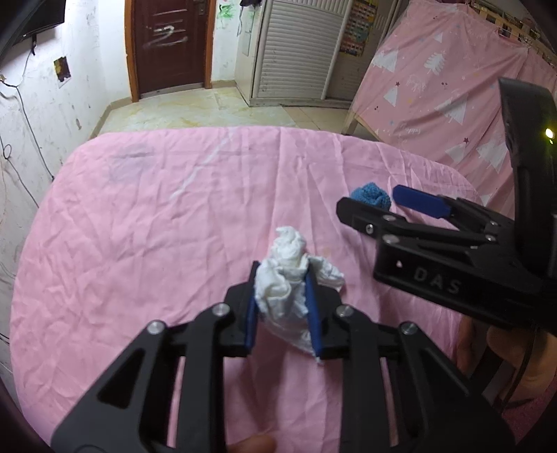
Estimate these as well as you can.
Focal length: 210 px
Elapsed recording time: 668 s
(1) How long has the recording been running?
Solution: 668 seconds
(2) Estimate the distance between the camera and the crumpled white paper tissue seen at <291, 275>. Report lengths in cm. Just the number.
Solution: 10.1
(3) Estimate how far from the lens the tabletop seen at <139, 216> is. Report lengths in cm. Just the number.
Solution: 13.0
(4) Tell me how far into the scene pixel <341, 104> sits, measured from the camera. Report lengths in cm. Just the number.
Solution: 205.3
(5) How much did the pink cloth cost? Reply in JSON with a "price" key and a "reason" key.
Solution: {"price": null, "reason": "The photo doesn't show what the cloth cost."}
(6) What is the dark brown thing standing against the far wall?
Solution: It is a closed door.
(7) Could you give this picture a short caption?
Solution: Robot grippers over a pink-covered table
